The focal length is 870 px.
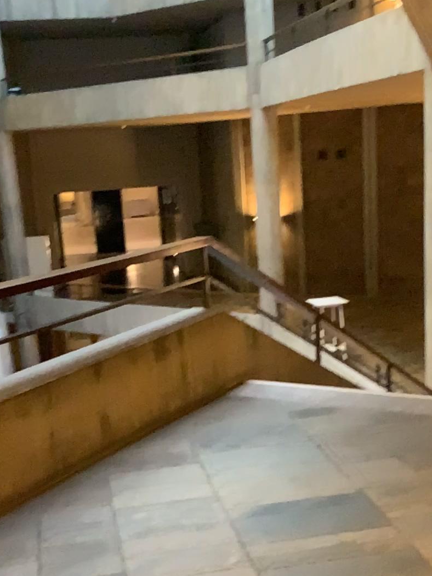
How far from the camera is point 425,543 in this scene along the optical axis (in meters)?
3.17

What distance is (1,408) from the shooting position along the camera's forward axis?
12.4ft

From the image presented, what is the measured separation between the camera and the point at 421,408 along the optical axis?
482 centimetres

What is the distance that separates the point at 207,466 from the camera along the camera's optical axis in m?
4.09

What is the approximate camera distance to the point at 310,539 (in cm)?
326

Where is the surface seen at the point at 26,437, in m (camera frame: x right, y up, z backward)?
(-0.85, -0.67, -3.89)

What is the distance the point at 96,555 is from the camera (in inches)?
127

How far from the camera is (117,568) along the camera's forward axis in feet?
10.2

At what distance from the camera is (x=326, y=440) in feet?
14.3

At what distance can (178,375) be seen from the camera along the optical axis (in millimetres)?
4919
